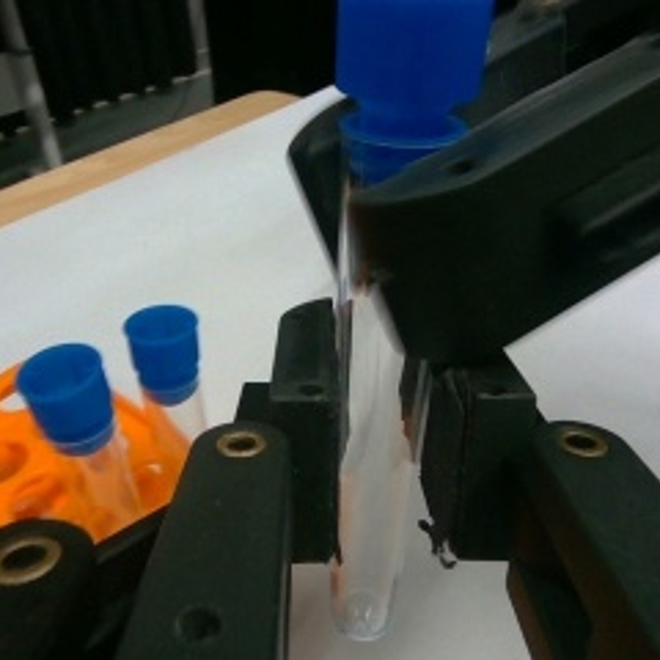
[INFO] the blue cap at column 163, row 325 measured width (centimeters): 1.4
